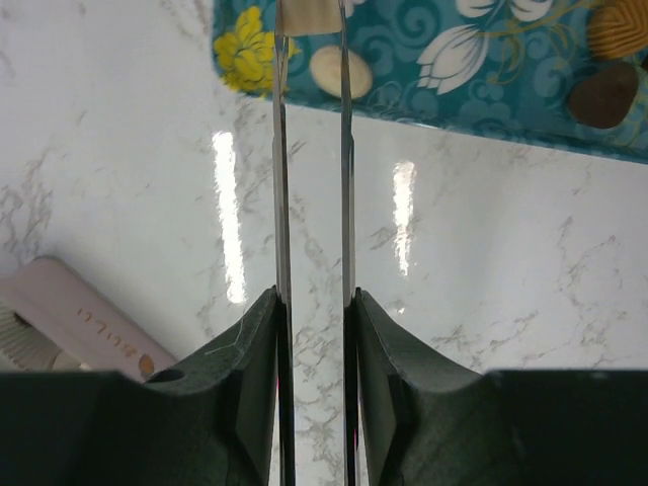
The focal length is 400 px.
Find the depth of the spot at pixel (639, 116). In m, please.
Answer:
0.23 m
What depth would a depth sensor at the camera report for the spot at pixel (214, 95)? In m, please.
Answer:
0.25 m
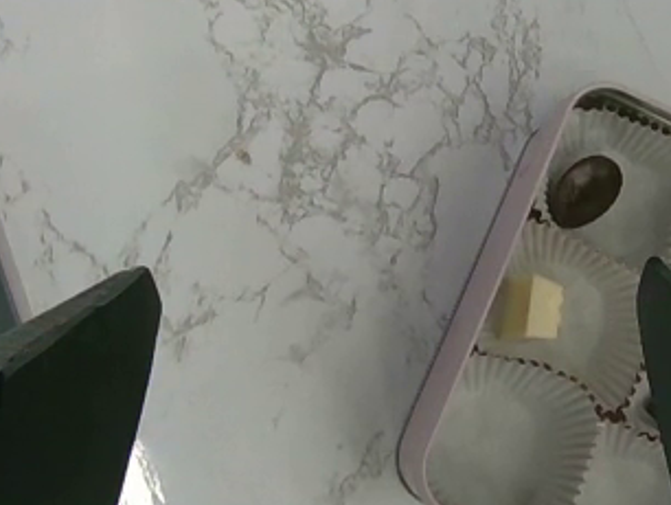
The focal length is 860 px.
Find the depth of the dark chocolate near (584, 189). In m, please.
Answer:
0.37 m
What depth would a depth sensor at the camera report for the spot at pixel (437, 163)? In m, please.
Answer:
0.39 m
